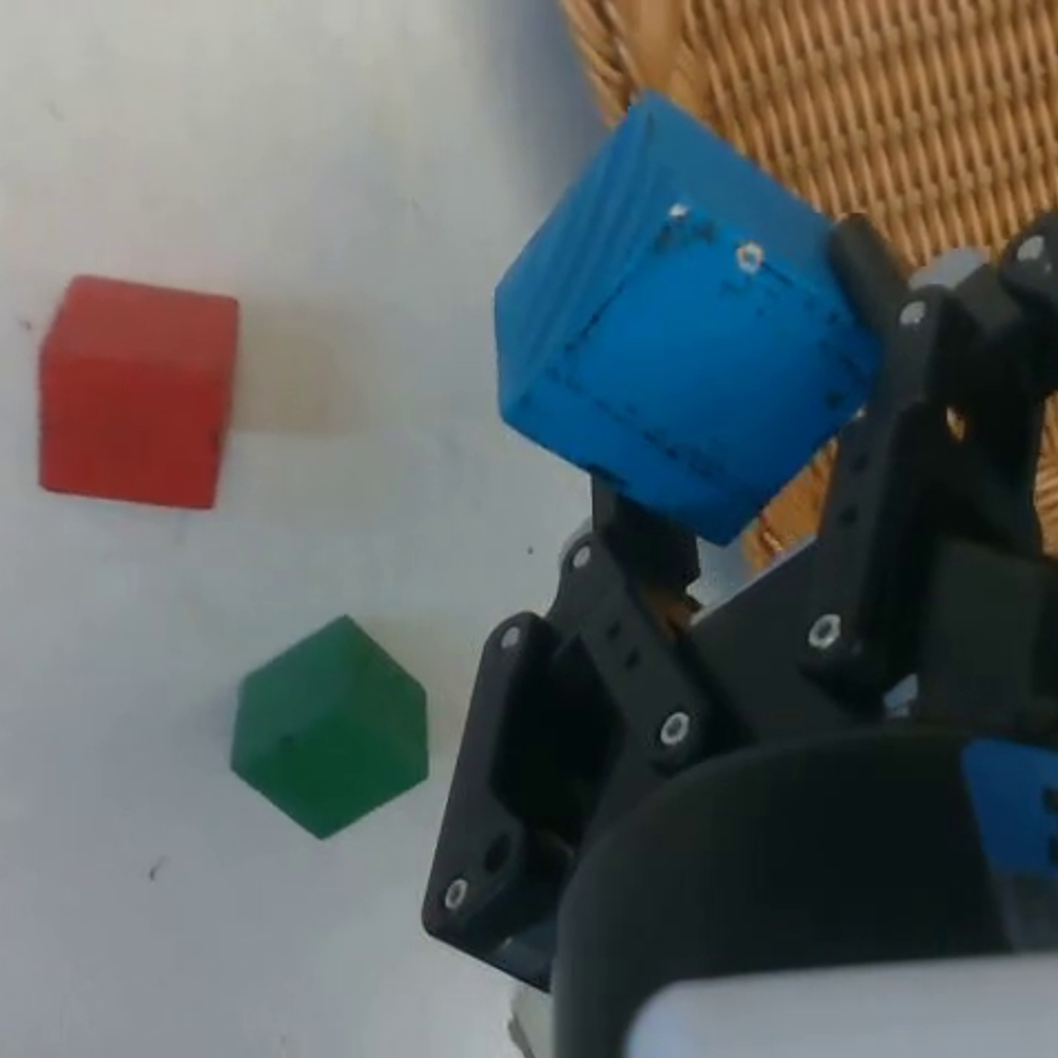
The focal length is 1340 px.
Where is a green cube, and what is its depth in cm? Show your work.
Location: (329, 737)
Opposite edges: (249, 782), (412, 678)
Size in pixels = √((412 - 249)² + (782 - 678)²) = 193 px
Real size ≈ 7.2 cm
Depth = focal length × real size / size in pixels = 1340 × 7.2 / 193 = 50.0 cm
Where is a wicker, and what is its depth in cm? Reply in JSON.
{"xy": [950, 120], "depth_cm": 40.2}
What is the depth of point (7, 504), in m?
0.454
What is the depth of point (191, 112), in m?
0.388
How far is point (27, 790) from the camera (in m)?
0.528
